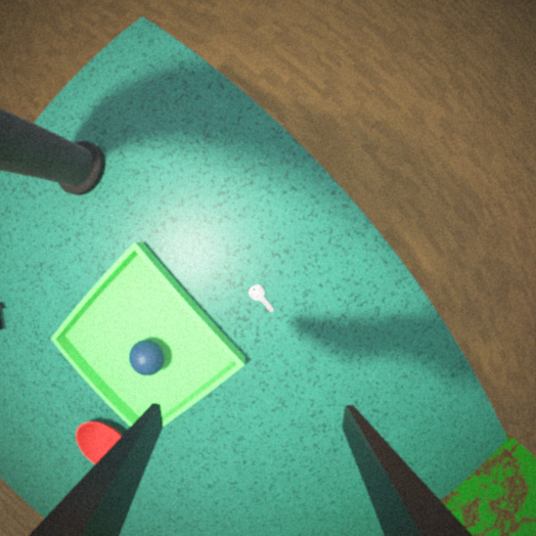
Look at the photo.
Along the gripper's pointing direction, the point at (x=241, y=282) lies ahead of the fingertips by 0.30 m.
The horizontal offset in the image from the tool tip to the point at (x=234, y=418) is 0.03 m to the left.
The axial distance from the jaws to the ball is 0.24 m.
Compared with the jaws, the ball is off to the left.
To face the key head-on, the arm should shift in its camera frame up.
